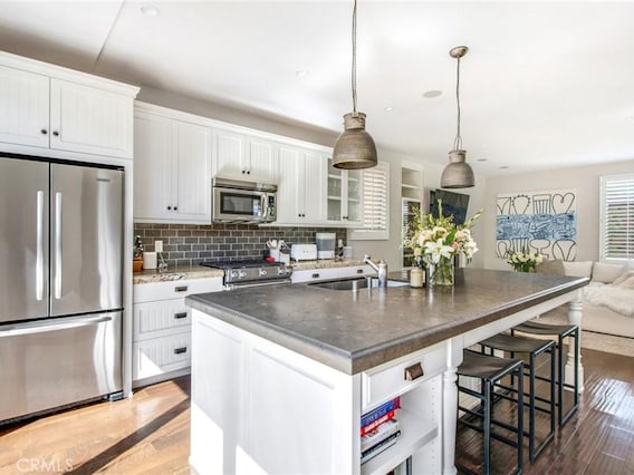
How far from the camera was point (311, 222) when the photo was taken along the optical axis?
14.5 ft

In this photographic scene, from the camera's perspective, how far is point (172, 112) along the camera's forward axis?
10.4ft

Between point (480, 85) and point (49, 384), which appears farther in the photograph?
point (480, 85)

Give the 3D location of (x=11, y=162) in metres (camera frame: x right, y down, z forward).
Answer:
(-1.89, -0.47, 2.16)

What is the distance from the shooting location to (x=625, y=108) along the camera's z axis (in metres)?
3.88

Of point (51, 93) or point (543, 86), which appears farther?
point (543, 86)

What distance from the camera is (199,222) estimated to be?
342cm

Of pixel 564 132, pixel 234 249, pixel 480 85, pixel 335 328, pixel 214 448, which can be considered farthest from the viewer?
pixel 564 132

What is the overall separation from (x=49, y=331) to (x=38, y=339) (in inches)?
2.8

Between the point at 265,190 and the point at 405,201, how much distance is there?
10.2 ft

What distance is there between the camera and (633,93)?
3.46 metres

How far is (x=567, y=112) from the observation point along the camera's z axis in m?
3.96

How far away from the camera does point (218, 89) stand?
11.1 ft

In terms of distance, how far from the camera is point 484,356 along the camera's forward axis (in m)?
2.08

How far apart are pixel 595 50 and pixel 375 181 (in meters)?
2.95

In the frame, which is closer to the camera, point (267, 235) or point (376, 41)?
point (376, 41)

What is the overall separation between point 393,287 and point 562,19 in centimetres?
195

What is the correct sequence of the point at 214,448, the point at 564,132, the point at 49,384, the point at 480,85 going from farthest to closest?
the point at 564,132 > the point at 480,85 > the point at 49,384 > the point at 214,448

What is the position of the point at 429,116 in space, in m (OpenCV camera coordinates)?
(1.26, -1.37, 4.13)

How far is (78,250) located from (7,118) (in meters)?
0.92

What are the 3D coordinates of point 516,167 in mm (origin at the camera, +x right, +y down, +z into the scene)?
(3831, -1344, 7097)

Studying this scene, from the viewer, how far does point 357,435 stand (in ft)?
3.70

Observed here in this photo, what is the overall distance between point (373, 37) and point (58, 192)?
234cm
